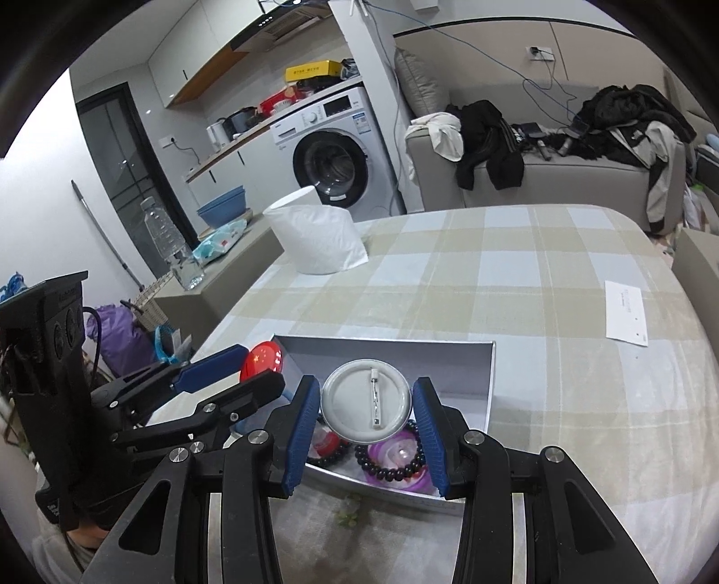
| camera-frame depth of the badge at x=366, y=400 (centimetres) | 11.5 |
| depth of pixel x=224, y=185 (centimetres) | 172.6 |
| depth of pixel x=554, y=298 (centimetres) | 23.5 |
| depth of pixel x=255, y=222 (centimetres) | 70.7 |
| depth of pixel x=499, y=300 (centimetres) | 26.1 |
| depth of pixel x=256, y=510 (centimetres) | 4.6 |
